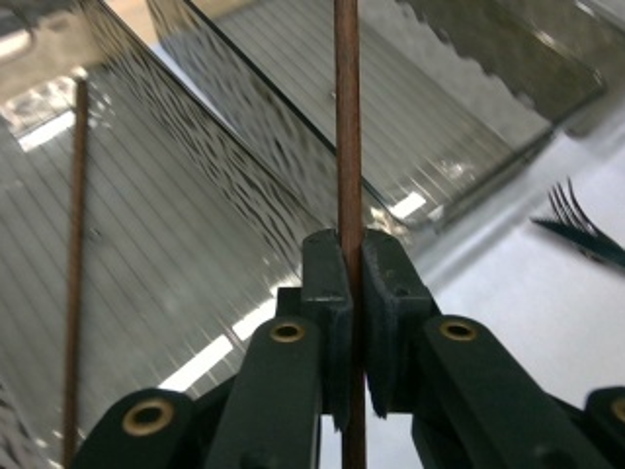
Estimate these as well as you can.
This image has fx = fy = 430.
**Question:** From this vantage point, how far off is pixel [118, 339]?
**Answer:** 8.6in.

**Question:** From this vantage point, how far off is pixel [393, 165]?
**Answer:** 11.1in.

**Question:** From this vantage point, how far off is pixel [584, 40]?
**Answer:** 10.4in.

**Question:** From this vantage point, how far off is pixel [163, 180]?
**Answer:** 10.4in.

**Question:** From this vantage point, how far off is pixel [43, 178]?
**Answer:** 10.2in.

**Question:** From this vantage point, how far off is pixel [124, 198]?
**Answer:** 10.1in.

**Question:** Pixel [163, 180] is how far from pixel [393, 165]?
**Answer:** 5.9in.

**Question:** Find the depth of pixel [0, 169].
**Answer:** 10.3in.

